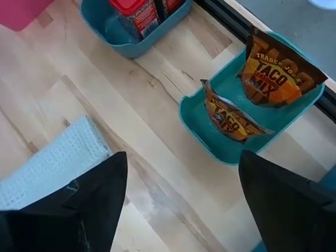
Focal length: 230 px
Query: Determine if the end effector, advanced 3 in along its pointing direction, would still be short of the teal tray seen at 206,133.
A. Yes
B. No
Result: A
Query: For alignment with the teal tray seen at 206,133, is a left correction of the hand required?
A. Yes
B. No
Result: B
